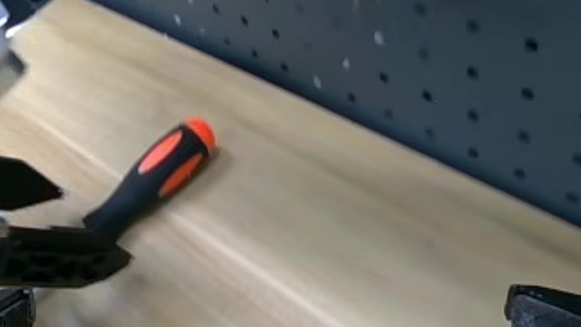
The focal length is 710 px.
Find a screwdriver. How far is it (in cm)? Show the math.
Pixel: (178, 155)
Edge pixels: (136, 164), (169, 197)
Size in the image = √((169 - 136)² + (197 - 164)²) = 47 px
Actual size ≈ 2.5 cm
Distance from the camera = focal length × actual size / size in the image = 710 × 2.5 / 47 = 37.8 cm
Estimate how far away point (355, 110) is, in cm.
39.3
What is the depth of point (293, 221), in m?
0.355
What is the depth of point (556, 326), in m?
0.091
